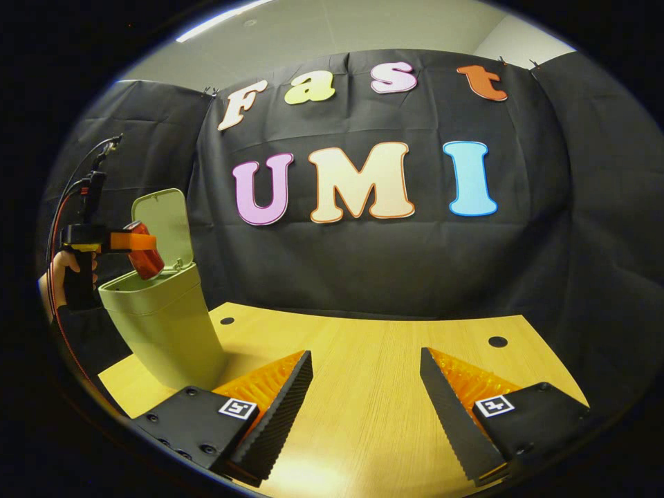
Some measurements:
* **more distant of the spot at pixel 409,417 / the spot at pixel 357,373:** the spot at pixel 357,373
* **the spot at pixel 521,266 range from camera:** 0.601 m
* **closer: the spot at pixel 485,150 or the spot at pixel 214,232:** the spot at pixel 485,150
